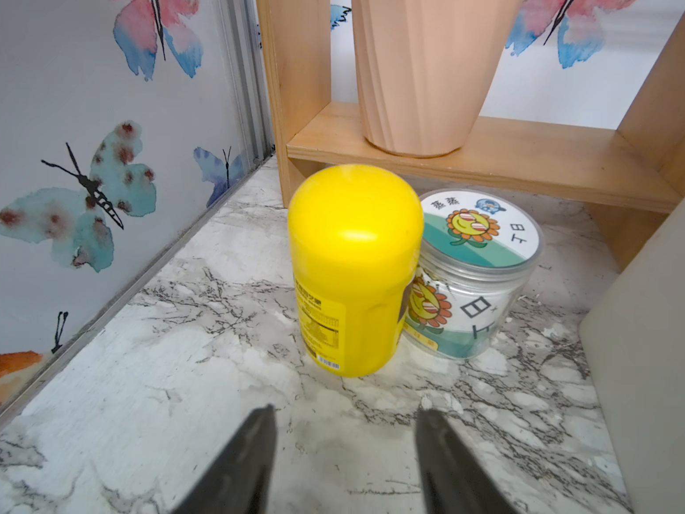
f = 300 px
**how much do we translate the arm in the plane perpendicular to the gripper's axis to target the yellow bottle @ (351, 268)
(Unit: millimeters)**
right 4 millimeters, up 22 millimeters

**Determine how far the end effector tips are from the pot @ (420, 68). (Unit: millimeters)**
around 220 millimeters

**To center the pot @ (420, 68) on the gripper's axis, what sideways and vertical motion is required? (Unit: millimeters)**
right 57 millimeters, up 103 millimeters

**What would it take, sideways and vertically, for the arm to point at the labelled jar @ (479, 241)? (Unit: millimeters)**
right 79 millimeters, up 16 millimeters

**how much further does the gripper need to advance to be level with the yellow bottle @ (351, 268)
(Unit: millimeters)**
around 53 millimeters

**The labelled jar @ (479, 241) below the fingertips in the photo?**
no

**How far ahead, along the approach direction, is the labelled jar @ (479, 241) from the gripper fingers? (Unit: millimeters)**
around 93 millimeters

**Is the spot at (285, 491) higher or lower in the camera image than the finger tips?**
lower

